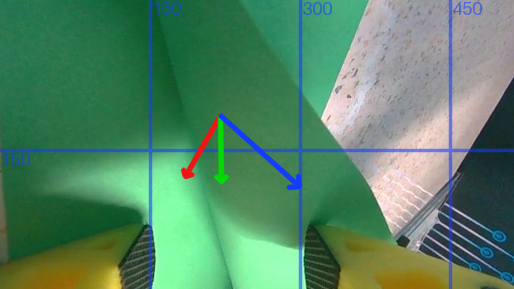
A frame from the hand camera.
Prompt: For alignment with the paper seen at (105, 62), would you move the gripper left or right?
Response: left

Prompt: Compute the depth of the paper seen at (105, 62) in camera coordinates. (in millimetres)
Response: 64

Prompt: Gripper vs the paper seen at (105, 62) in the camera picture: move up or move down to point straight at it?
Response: up

